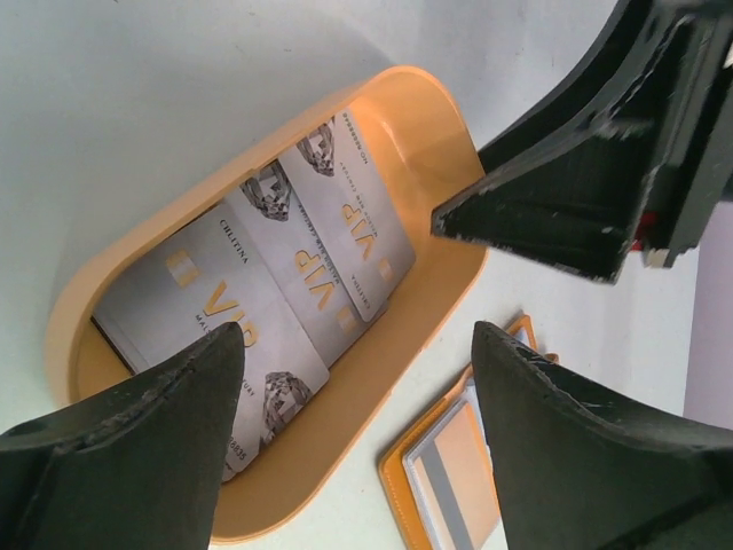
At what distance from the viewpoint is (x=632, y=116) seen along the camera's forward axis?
171mm

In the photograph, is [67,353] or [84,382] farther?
[84,382]

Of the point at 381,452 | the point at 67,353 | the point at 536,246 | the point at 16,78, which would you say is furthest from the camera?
the point at 381,452

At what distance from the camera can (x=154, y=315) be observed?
6.30 inches

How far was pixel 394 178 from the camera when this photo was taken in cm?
24.7

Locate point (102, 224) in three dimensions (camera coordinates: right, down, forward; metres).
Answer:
(-0.087, -0.017, 0.160)

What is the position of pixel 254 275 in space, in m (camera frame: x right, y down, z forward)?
(-0.042, 0.000, 0.185)

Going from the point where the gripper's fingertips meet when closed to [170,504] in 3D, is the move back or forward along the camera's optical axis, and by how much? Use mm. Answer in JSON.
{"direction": "back", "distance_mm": 58}

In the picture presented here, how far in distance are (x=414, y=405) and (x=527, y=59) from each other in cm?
25.3

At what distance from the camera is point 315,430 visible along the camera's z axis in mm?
189

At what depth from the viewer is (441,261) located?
0.817 feet

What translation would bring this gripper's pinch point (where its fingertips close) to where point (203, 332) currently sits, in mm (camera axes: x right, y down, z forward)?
(-54, 2, 22)

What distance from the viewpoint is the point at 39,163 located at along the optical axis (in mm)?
148

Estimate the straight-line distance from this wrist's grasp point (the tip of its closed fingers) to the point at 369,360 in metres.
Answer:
0.064

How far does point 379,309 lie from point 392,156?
0.249 ft

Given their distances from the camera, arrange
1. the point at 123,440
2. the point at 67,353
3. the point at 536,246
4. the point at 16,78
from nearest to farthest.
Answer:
1. the point at 123,440
2. the point at 67,353
3. the point at 16,78
4. the point at 536,246

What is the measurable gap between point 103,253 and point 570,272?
176mm

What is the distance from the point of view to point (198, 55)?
0.182 m

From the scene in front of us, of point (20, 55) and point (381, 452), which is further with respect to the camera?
point (381, 452)

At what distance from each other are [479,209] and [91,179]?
0.150 metres

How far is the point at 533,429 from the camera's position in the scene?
3.84 inches

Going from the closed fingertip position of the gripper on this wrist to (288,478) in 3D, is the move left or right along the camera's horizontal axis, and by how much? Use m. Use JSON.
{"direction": "left", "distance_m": 0.025}

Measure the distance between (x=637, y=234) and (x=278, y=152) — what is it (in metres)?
0.145

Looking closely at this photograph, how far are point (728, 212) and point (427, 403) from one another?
665mm

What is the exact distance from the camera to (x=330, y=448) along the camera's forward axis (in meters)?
0.179

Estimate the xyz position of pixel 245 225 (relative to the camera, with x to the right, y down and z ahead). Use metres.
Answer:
(-0.045, -0.019, 0.185)

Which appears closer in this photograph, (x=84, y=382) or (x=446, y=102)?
(x=84, y=382)
